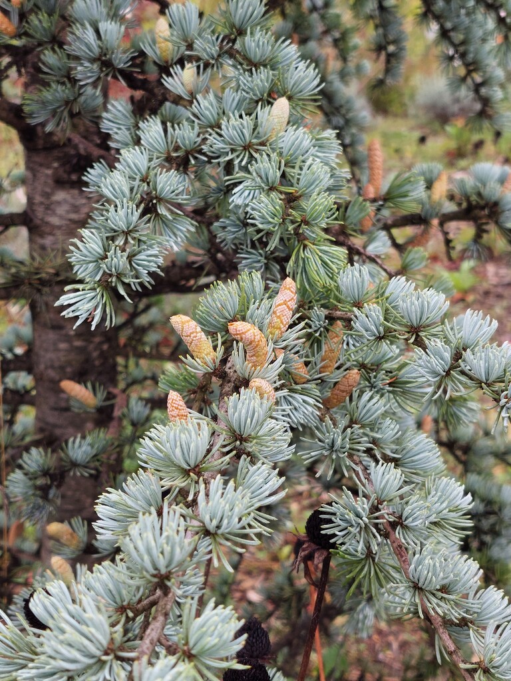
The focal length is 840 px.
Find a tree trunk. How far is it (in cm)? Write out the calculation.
Location: (50, 326)
Edges: (52, 146), (82, 517)
Size in the image = sqrt((82 - 52)^2 + (517 - 146)^2) = 372 px
Actual size ≈ 39.4 cm
Distance from the camera = focal length * actual size / size in the image = 840 * 39.4 / 372 = 89.0 cm
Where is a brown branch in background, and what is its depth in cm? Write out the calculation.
Location: (423, 221)
Edges: (378, 224), (486, 213)
Size in the image = sqrt((486 - 378)^2 + (224 - 213)^2) = 109 px
Actual size ≈ 10.7 cm
Distance from the camera = focal length * actual size / size in the image = 840 * 10.7 / 109 = 82.5 cm
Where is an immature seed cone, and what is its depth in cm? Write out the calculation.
Location: (283, 309)
Edges: (274, 338), (291, 279)
Size in the image = sqrt((291 - 274)^2 + (338 - 279)^2) = 61 px
Actual size ≈ 3.9 cm
Distance from the camera = focal length * actual size / size in the image = 840 * 3.9 / 61 = 53.7 cm
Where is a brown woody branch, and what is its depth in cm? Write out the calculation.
Location: (170, 596)
Edges: (147, 656), (231, 356)
Size in the image = sqrt((231 - 147)^2 + (656 - 356)^2) = 312 px
Actual size ≈ 15.8 cm
Distance from the camera = focal length * actual size / size in the image = 840 * 15.8 / 312 = 42.5 cm
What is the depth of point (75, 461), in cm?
79.5
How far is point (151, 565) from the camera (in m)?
0.421
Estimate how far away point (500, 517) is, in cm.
89.0
